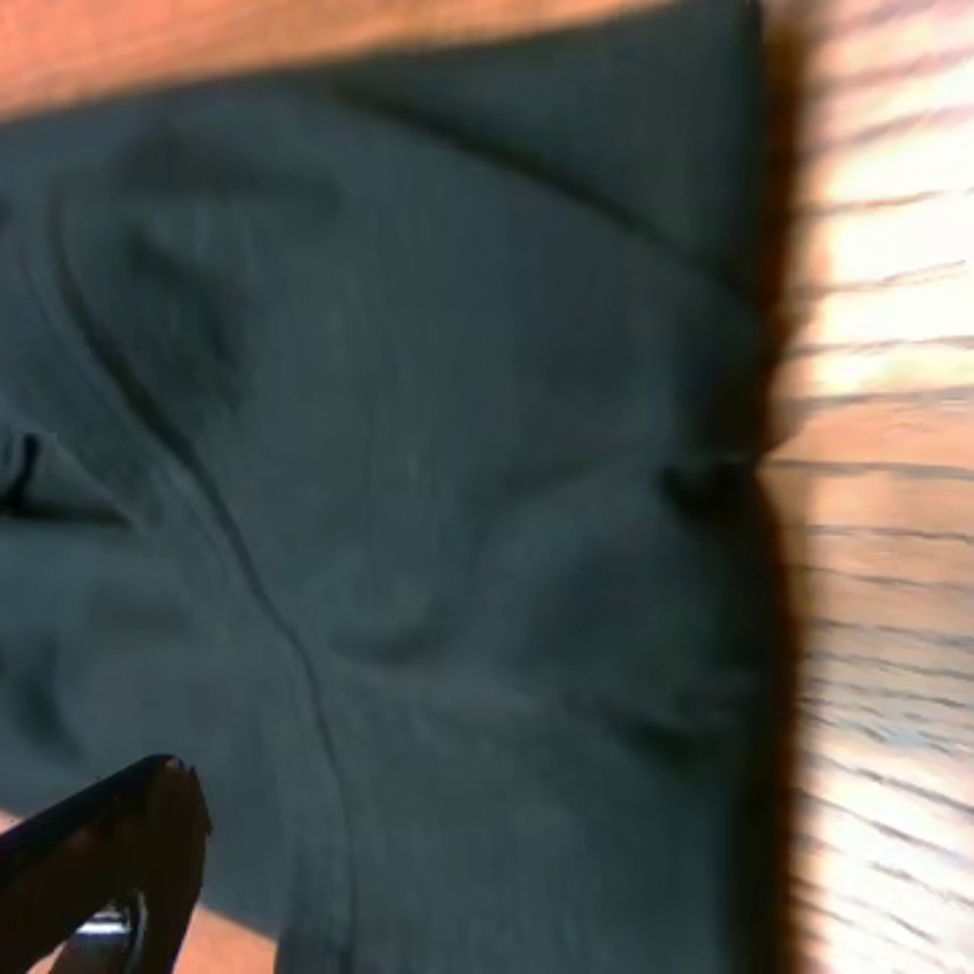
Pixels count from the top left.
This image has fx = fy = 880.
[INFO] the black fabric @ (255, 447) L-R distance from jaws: 3.1 inches to the left.
